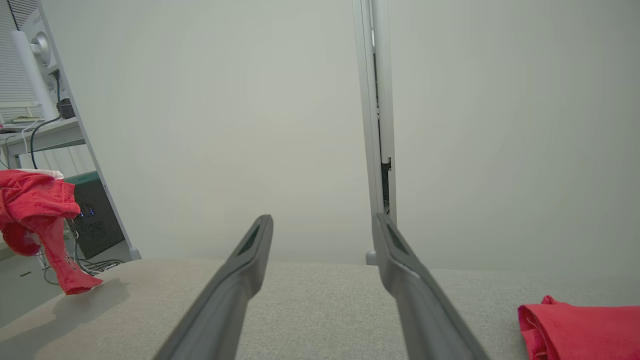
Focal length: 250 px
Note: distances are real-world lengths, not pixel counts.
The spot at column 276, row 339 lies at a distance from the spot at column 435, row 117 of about 54 centimeters.
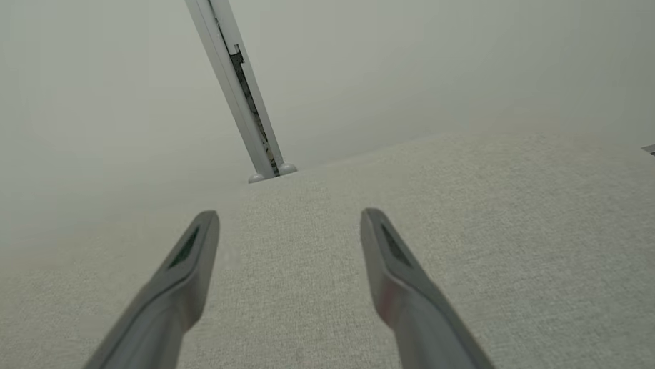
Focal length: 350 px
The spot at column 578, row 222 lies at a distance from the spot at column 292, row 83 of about 52 centimeters.
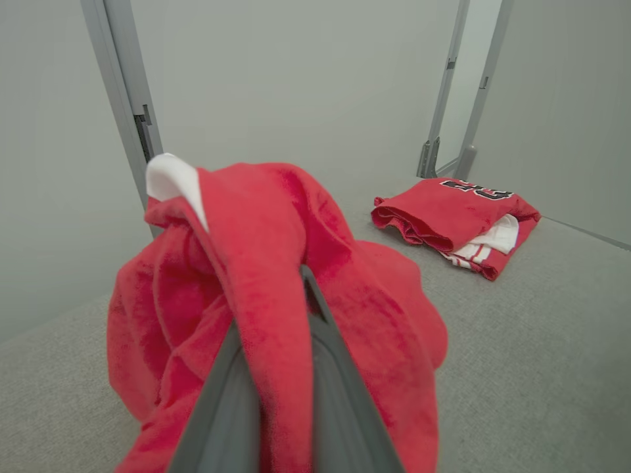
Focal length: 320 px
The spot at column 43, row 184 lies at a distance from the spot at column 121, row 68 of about 22 centimeters.
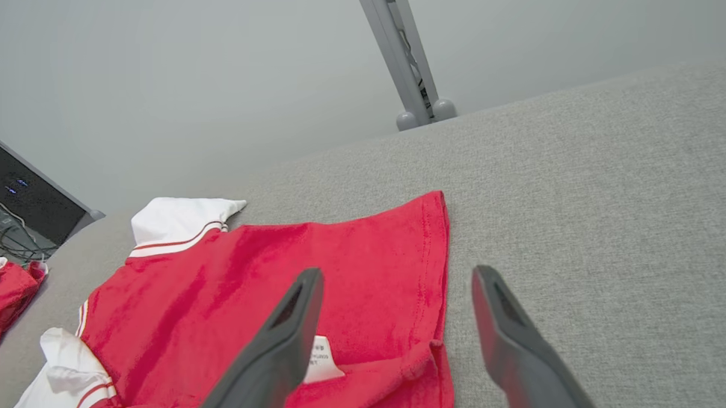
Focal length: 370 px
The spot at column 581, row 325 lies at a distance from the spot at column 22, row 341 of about 60 centimeters.
